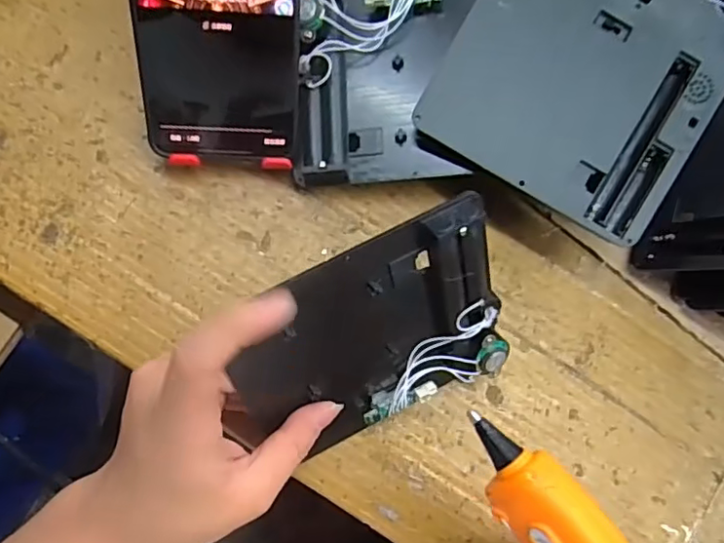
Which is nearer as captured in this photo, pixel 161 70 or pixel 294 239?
pixel 294 239

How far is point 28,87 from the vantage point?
33.3 cm

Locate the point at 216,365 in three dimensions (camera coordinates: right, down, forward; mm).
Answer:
(-53, 35, 208)

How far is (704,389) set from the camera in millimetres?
345

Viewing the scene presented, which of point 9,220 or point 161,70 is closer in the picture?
point 9,220

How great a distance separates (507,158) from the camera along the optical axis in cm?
31.1

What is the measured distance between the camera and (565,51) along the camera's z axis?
0.314m

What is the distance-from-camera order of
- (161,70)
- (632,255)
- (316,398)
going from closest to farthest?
(316,398) → (632,255) → (161,70)

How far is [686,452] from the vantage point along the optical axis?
1.091 ft

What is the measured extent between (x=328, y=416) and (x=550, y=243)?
0.561ft

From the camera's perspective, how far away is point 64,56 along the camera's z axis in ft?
1.116

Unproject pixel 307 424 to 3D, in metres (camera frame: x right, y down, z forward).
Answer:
(-0.026, 0.074, 0.272)

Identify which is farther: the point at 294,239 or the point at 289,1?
the point at 294,239

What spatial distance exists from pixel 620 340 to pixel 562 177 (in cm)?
10.7

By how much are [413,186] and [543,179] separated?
0.073 m

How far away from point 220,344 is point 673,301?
0.276 metres

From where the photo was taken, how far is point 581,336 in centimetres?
34.1

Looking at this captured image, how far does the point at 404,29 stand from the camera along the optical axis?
33.5cm

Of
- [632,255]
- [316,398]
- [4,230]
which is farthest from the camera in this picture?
[632,255]

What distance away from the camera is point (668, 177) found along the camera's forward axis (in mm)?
311

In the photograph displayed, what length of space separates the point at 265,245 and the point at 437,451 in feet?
0.492

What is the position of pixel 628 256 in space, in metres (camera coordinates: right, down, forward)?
(0.158, -0.007, 0.353)

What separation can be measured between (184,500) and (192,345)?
7.4 cm
